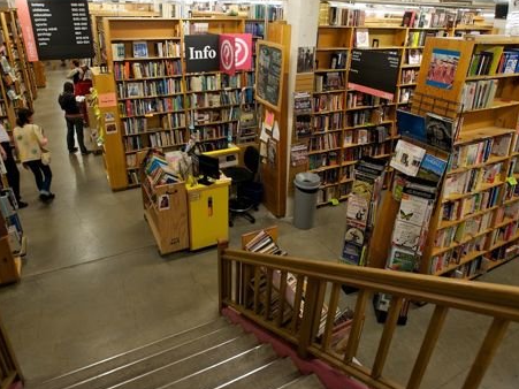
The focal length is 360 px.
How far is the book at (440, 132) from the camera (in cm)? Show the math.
Edge pixels: (440, 116), (440, 149)
Actual size: about 32.5 cm
Size in pixels = 149 - 116 = 33 px
Depth = focal length * actual size / size in pixels = 360 * 32.5 / 33 = 354.5 cm
